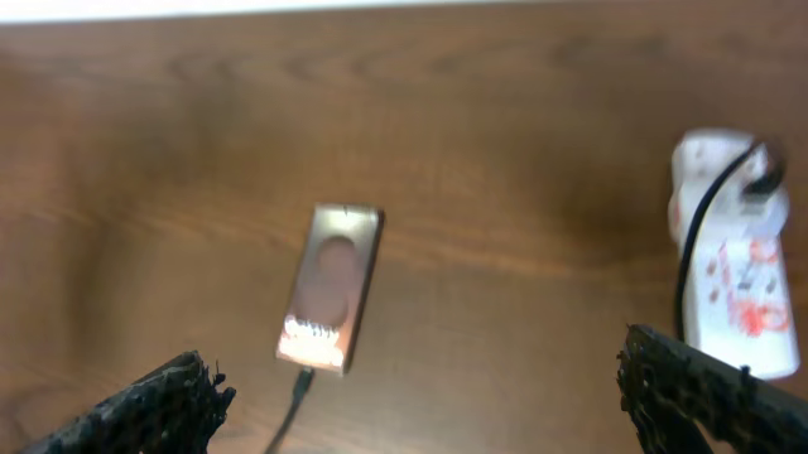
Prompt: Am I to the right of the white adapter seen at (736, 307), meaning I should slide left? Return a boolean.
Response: False

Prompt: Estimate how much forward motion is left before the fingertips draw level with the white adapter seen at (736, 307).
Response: 18.8 cm.

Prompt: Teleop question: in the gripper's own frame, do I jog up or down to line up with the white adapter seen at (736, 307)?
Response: Down.

